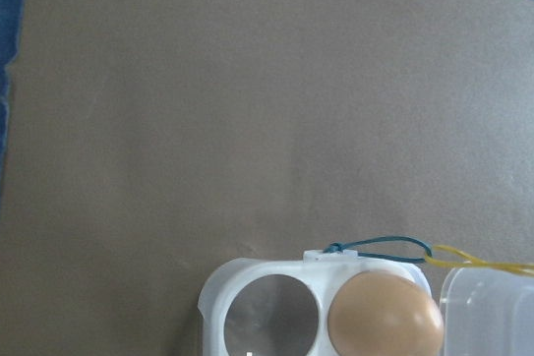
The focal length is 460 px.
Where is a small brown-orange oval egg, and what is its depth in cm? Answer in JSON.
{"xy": [388, 307], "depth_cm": 17.9}
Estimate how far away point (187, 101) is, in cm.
19.9
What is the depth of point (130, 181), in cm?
19.1
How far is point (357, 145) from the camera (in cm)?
23.1
